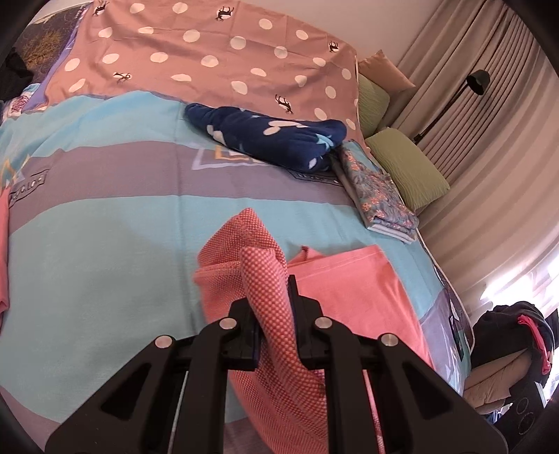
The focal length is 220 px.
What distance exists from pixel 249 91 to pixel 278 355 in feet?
2.527

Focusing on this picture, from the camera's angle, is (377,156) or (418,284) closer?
(418,284)

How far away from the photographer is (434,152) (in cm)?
100.2

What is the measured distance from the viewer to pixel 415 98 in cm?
103.8

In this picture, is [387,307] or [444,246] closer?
[387,307]

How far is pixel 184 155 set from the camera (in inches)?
12.06

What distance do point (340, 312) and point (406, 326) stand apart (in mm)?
131

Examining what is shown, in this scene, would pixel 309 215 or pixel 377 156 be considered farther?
pixel 377 156

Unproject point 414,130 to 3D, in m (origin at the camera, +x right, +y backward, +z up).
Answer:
(0.928, -1.125, 0.655)

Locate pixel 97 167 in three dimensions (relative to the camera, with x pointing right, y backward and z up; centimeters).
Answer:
(-25.8, -21.9, 8.5)

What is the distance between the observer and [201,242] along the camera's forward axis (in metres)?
0.223

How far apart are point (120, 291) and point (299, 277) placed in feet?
0.634

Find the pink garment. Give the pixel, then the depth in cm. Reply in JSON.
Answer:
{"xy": [259, 265], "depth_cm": 8.8}

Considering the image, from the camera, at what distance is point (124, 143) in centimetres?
27.9

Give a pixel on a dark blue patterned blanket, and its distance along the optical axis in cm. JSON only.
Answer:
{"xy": [272, 139], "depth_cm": 38.1}

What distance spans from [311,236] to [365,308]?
0.127 m

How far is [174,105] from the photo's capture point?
45.4cm

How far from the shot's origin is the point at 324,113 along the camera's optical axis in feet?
2.824

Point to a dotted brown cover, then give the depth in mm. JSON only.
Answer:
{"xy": [209, 59], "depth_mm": 595}

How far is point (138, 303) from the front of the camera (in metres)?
0.155

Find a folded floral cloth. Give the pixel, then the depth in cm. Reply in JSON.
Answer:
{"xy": [377, 195], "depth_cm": 38.7}
